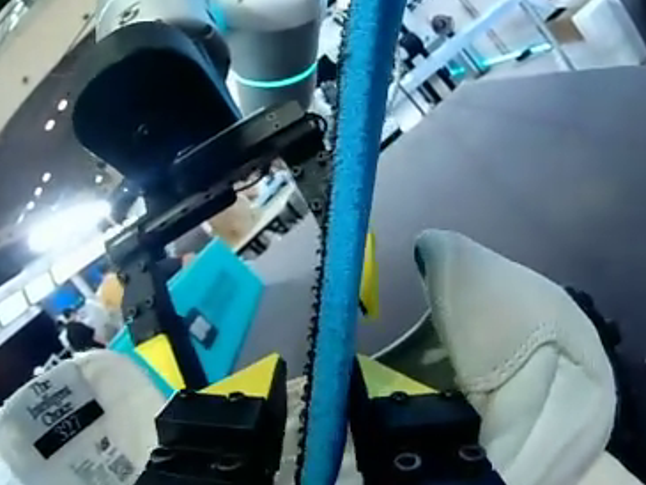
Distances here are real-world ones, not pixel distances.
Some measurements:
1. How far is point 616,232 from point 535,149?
0.19 meters
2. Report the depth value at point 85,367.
0.13 meters
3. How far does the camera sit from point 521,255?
0.25 meters
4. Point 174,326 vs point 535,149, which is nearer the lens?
point 174,326
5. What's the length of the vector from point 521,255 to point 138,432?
0.26 meters
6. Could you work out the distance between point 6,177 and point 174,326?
7.50 meters
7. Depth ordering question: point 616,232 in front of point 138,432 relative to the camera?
no
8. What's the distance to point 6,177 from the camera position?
4.93 meters
